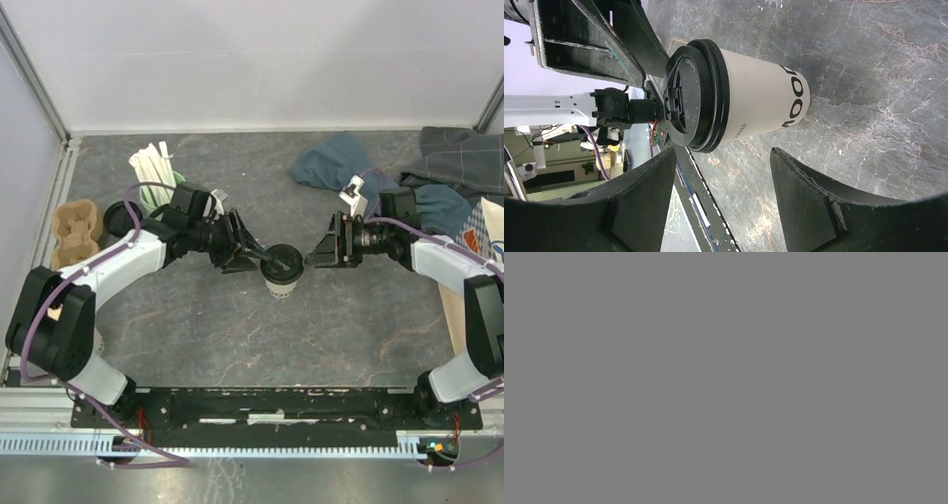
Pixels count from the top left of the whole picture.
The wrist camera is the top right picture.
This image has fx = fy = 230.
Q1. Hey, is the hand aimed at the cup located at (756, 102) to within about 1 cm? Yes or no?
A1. No.

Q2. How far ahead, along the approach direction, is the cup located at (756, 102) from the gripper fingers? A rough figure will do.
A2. Around 4 cm.

